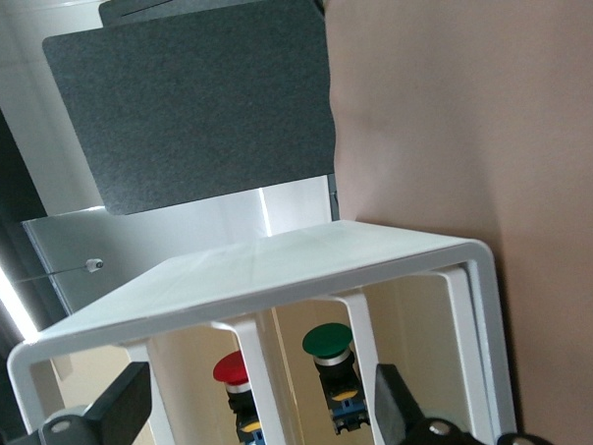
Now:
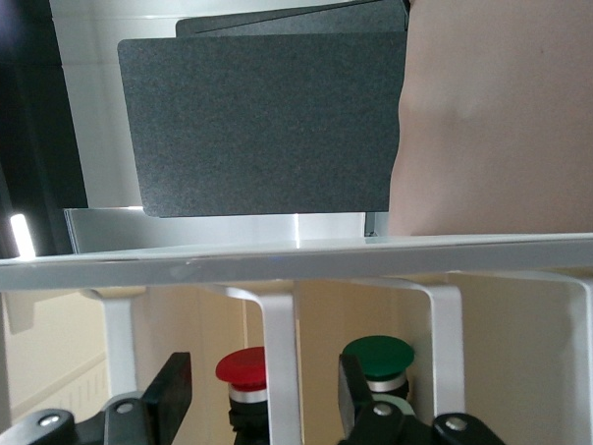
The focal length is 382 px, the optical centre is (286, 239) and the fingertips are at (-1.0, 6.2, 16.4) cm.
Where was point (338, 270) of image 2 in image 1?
[282, 300]
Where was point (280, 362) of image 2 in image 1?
[255, 365]
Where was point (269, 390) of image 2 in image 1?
[251, 384]
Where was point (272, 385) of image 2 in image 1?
[252, 381]
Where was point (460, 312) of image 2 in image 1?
[367, 310]
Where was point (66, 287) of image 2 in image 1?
[100, 346]
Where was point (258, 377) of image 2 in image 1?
[243, 375]
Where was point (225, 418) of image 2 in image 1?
[226, 406]
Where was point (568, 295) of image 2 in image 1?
[441, 281]
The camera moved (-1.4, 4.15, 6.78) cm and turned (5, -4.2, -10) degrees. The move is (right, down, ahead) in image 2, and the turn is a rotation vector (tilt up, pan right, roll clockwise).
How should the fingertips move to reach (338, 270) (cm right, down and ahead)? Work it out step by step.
In image 1: (282, 300)
Lens distortion: small
Without the rotation = (282, 300) rotated by (-5, 4.2, 10) degrees = (296, 335)
Disparity in y = 335 - 270 = 65 px
Pixels from centre = 335 - 239 = 96 px
Depth = (focal length × move down - pixels from centre × move ahead) / disparity = (382 × 4.15 - 96 × 6.78) / 65 = (1585.3 - 650.88) / 65 = 934.42 / 65 = 14.4 cm
Right of the camera = (x - centre x) × depth / focal length = (338 - 286) × 14.4 / 382 = 2.0 cm
Down from the camera = (y - centre y) × depth / focal length = (270 - 239) × 14.4 / 382 = 1.2 cm
Offset = (right, down, depth) - fingertips = (2.0, 1.2, 14.4) - (-1.0, 6.2, 16.4) = (3.0, -5.0, -2.0) cm
Would closing now pinch that exact spot? no
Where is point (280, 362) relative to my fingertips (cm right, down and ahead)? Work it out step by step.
In image 1: (255, 365)
Lens distortion: small
Without the rotation = (255, 365) rotated by (-5, 4.2, 10) degrees = (257, 397)
Disparity in y = 397 - 362 = 35 px
Pixels from centre = 397 - 239 = 158 px
Depth = (focal length × move down - pixels from centre × move ahead) / disparity = (382 × 4.15 - 158 × 6.78) / 35 = (1585.3 - 1071.24) / 35 = 514.06 / 35 = 14.7 cm
Right of the camera = (x - centre x) × depth / focal length = (280 - 286) × 14.7 / 382 = -0.2 cm
Down from the camera = (y - centre y) × depth / focal length = (362 - 239) × 14.7 / 382 = 4.7 cm
Offset = (right, down, depth) - fingertips = (-0.2, 4.7, 14.7) - (-1.0, 6.2, 16.4) = (0.8, -1.5, -1.7) cm
Would closing now pinch that exact spot? maybe
